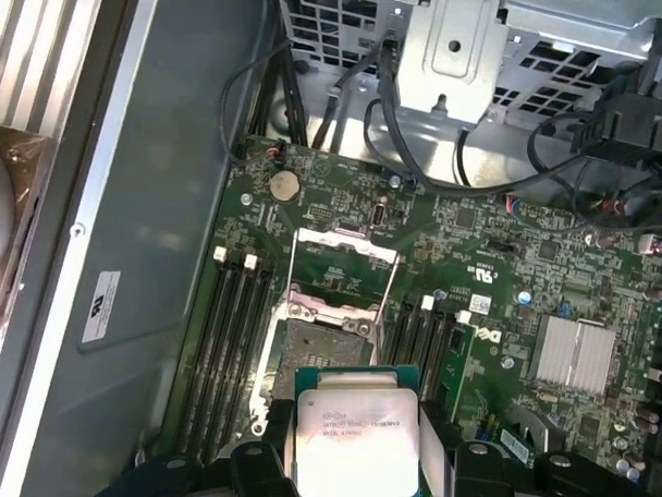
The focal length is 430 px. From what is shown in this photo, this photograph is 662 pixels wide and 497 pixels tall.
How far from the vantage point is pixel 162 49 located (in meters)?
0.17

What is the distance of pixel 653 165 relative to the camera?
22.7 cm

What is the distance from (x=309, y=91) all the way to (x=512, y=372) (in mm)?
240

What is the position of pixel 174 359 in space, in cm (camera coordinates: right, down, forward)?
(-10.4, 7.3, 28.6)

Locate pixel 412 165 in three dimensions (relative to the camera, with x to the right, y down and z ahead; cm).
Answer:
(4.7, -4.9, 25.2)

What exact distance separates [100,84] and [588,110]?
276mm

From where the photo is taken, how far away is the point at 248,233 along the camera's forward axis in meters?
0.29

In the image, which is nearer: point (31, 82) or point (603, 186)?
point (603, 186)

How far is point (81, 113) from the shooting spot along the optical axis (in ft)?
0.48

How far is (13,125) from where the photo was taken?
327mm

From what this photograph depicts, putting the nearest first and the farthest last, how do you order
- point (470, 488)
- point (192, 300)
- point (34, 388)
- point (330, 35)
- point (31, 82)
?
point (470, 488) → point (34, 388) → point (330, 35) → point (192, 300) → point (31, 82)

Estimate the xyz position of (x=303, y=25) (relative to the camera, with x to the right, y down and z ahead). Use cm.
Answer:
(-1.7, -13.6, 26.2)

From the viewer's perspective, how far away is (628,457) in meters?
0.28

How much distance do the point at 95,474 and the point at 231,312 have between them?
0.12 m

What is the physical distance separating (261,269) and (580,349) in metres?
0.21

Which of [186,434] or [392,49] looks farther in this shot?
[186,434]

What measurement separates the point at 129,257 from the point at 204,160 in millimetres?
83

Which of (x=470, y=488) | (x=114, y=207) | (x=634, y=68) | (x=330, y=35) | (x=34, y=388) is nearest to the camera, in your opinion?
(x=470, y=488)

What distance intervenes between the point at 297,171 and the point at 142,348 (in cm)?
14.6

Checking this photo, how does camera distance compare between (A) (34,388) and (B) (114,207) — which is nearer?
(A) (34,388)

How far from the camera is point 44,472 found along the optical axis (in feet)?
0.57

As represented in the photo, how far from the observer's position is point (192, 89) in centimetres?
21.3

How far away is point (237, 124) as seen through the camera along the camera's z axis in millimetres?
293
